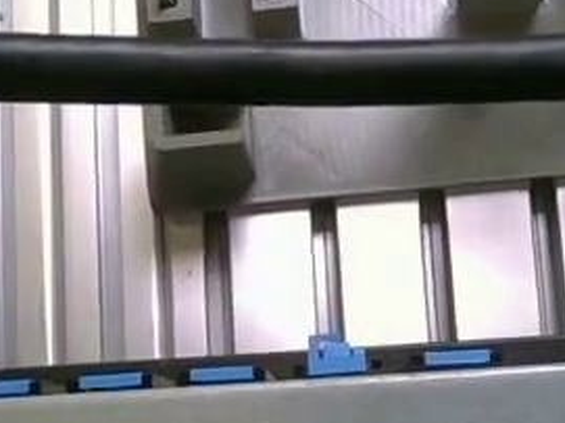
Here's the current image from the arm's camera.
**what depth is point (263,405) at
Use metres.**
0.116 metres

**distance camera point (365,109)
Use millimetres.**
303 millimetres

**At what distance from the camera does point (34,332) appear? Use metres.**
0.292 metres

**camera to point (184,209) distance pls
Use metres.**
0.301 metres

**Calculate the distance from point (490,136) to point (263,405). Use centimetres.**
20.6 centimetres

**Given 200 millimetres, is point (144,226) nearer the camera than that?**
No

